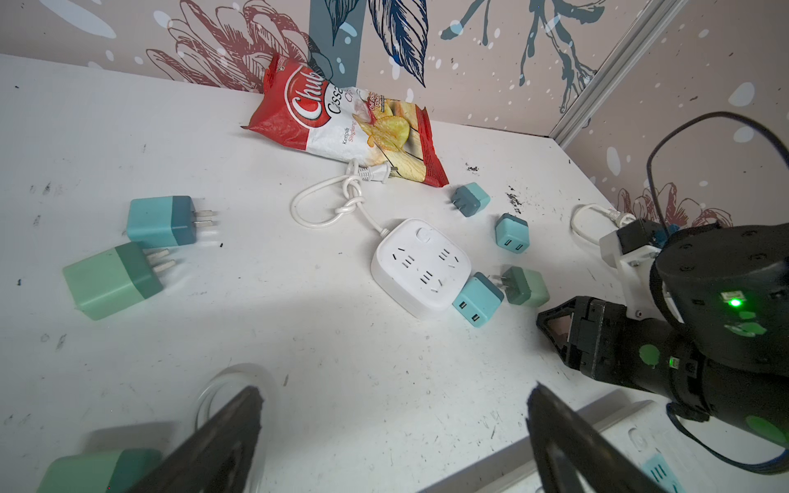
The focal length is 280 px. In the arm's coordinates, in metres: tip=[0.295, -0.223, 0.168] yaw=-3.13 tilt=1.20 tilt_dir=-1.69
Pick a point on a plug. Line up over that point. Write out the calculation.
Plug: pixel (162, 224)
Spot straight below the gripper: (325, 455)
Error right in the picture: about -0.167 m
Error up in the picture: about 0.150 m
Picture right, in the arm's axes = (cos(yaw), sin(yaw)) = (cos(-3.13), sin(-3.13)) = (-1.000, -0.012)
Picture up, in the arm's axes = (-sin(yaw), cos(yaw)) = (0.012, -1.000)
Move = error right * picture right + error up * picture up = -0.167 * (-1.000, -0.012) + 0.150 * (0.012, -1.000) = (0.169, -0.148) m
Target = tip + move = (0.295, -0.223) + (0.169, -0.148) = (0.464, -0.371) m
Length of the move = sqrt(0.169^2 + (-0.148)^2) = 0.225 m
Lined up before moving (within 0.02 m)? 0.225 >= 0.02, so no
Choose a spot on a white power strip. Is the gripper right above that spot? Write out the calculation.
White power strip: pixel (420, 268)
Spot straight below the gripper: (325, 455)
Error right in the picture: about 0.075 m
Error up in the picture: about 0.152 m
Picture right, in the arm's axes = (cos(yaw), sin(yaw)) = (cos(-3.13), sin(-3.13)) = (-1.000, -0.012)
Picture up, in the arm's axes = (-sin(yaw), cos(yaw)) = (0.012, -1.000)
Move = error right * picture right + error up * picture up = 0.075 * (-1.000, -0.012) + 0.152 * (0.012, -1.000) = (-0.073, -0.153) m
Target = tip + move = (0.295, -0.223) + (-0.073, -0.153) = (0.222, -0.376) m
Length of the move = sqrt((-0.073)^2 + (-0.153)^2) = 0.170 m
Lined up (within 0.02 m)? 0.170 >= 0.02, so no
